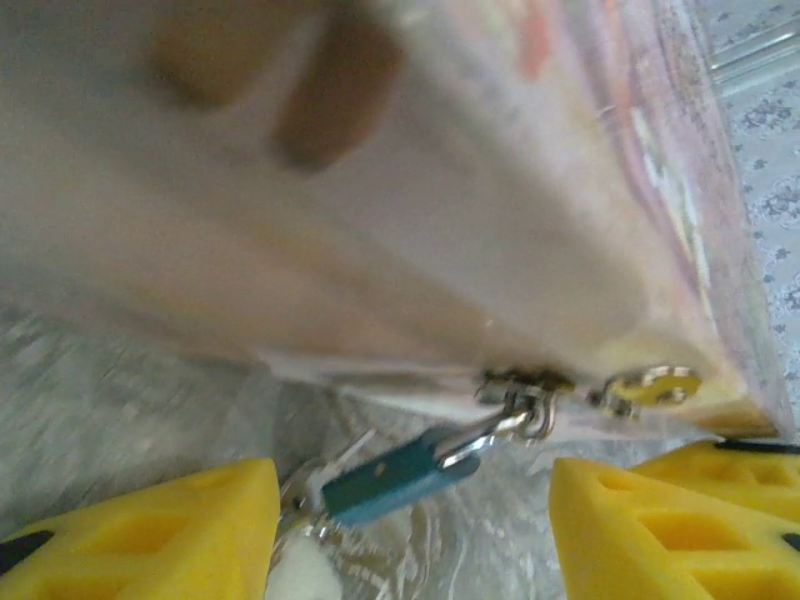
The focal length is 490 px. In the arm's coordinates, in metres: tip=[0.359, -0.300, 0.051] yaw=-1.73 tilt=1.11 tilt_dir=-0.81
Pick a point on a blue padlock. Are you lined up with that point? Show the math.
Blue padlock: pixel (389, 473)
Where the gripper would land, going straight down: (413, 485)
Gap right in the image ≈ -0.003 m
Gap up in the image ≈ 0.002 m
Image right, in the arm's axes = (cos(yaw), sin(yaw)) = (cos(-1.73), sin(-1.73)) = (-0.159, -0.987)
Image up, in the arm's axes = (-sin(yaw), cos(yaw)) = (0.987, -0.159)
Move = gap right * image right + gap up * image up = -0.003 * (-0.159, -0.987) + 0.002 * (0.987, -0.159) = (0.002, 0.003) m
New position = tip + move = (0.359, -0.300) + (0.002, 0.003) = (0.361, -0.297) m
Distance to move = sqrt(0.002^2 + 0.003^2) = 0.004 m
Lined up (within 0.02 m)? 0.004 < 0.02, so yes
